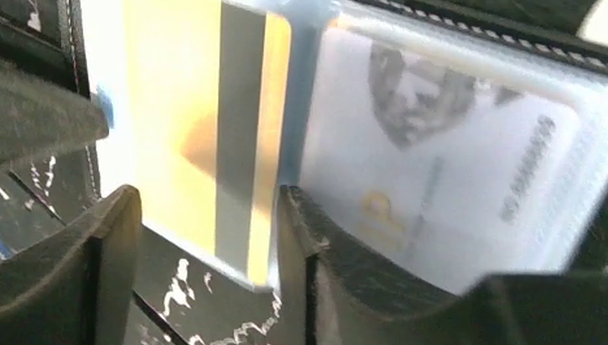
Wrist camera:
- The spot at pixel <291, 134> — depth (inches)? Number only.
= 5.6
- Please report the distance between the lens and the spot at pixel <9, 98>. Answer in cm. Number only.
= 15.0
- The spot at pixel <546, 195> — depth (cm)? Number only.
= 11.8
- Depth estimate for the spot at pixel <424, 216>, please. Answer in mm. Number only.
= 134
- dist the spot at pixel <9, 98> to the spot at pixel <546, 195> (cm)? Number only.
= 13.7
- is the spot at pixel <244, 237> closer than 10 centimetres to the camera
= no
